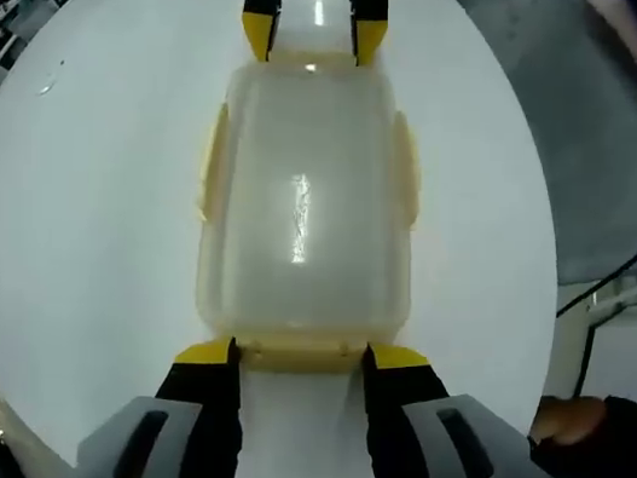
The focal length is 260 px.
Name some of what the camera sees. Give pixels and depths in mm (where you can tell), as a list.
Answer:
- side latches [210, 161]: 124 mm
- yellow latch [301, 355]: 108 mm
- clear container [303, 203]

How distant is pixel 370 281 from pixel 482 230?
0.288ft

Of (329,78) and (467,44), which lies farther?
(467,44)

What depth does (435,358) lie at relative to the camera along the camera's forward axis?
0.126 meters

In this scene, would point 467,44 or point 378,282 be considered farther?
point 467,44

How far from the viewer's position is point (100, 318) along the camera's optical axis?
11.4 cm

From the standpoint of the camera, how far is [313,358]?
0.109 metres

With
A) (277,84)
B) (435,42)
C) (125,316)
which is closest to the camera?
(125,316)

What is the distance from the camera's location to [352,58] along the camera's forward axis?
0.154 meters

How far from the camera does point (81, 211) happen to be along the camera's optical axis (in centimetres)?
12.5

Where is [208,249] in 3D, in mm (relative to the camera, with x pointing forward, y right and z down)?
(124, -57, 6)

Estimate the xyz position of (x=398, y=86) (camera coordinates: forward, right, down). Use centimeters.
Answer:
(15.7, 6.1, -10.9)

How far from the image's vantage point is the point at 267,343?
0.107m

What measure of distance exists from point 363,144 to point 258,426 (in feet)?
0.553

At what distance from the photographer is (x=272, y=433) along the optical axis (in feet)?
0.368

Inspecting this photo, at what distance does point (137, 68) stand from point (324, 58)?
0.172 meters

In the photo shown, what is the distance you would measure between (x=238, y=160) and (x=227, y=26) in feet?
0.525

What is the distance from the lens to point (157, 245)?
12.6 centimetres
